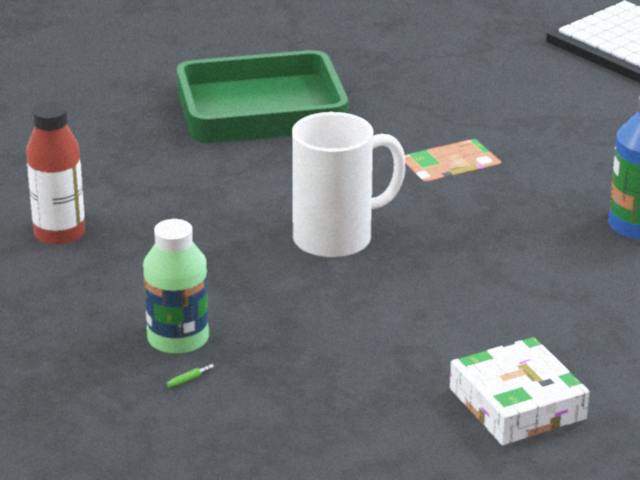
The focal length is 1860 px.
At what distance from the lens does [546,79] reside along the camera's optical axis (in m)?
1.982

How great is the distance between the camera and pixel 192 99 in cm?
188.1

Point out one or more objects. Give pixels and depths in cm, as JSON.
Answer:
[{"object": "mug", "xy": [337, 182], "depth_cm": 164.0}, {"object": "plug", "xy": [188, 376], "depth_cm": 151.5}]

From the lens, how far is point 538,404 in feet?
4.744

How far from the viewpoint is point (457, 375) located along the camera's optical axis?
1.492 m

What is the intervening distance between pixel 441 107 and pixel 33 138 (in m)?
0.470

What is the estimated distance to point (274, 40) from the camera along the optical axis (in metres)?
2.061

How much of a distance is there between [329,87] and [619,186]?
0.375 m

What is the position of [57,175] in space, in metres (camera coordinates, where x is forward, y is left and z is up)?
(1.660, 0.235, 0.058)

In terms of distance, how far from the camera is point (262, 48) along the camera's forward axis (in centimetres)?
204.4

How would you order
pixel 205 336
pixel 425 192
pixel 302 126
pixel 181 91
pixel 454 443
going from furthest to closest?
pixel 181 91 > pixel 425 192 > pixel 302 126 > pixel 205 336 > pixel 454 443

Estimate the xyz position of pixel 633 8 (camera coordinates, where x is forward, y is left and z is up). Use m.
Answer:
(2.095, -0.354, 0.261)

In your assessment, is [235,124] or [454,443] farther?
[235,124]

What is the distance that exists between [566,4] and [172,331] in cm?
80.7

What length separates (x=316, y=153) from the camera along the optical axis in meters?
1.627

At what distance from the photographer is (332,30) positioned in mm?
2083

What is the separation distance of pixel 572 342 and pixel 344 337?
0.192m

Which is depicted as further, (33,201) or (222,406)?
(33,201)
